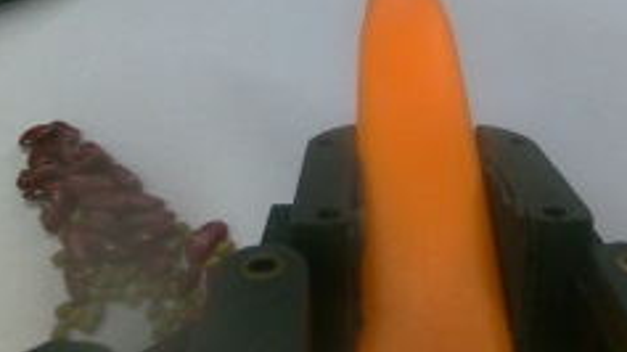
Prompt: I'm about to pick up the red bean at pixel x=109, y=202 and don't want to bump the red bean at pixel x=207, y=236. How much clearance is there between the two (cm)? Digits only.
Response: 2.9

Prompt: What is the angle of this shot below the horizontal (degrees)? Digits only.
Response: 47

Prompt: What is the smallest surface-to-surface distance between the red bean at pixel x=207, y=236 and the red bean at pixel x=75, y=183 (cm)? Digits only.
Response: 3.8

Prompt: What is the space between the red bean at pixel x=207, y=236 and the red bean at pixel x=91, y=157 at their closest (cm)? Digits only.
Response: 4.8

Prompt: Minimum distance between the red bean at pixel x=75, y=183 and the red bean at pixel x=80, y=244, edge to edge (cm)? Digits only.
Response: 1.5

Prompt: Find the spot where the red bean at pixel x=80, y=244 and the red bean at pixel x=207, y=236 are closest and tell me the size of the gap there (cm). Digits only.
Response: 2.6

